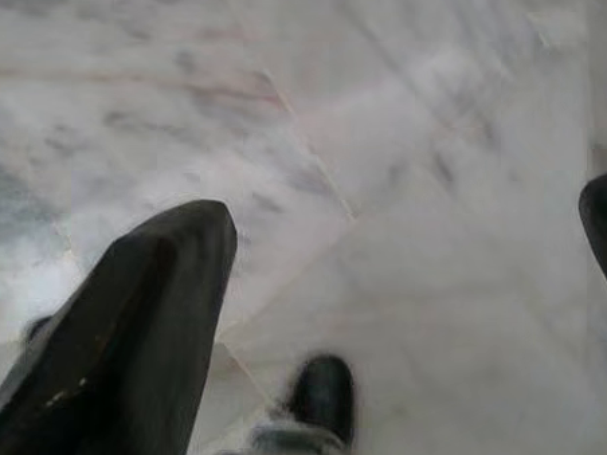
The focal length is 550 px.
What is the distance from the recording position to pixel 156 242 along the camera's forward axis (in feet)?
0.248

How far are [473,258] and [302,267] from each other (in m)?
0.206

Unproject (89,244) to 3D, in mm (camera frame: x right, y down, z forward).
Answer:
(-262, 21, 675)

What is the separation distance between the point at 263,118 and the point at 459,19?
27.7 cm

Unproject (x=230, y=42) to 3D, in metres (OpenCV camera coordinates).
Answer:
(-0.092, -0.233, 0.667)

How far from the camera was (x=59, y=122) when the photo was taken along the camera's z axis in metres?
0.683

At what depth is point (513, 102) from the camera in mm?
642

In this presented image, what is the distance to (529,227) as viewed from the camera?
0.639 m

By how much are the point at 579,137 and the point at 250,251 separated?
0.425 meters

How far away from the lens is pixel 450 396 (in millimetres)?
643

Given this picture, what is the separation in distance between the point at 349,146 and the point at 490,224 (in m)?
0.195

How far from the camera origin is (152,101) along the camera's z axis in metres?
0.673

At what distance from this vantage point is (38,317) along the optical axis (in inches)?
26.69

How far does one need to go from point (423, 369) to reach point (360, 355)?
77mm

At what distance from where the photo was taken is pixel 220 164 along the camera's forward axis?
665 mm

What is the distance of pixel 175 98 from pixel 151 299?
64.4 centimetres

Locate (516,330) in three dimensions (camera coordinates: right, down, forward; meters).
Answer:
(0.254, 0.123, 0.639)

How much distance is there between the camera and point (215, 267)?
9.3 centimetres
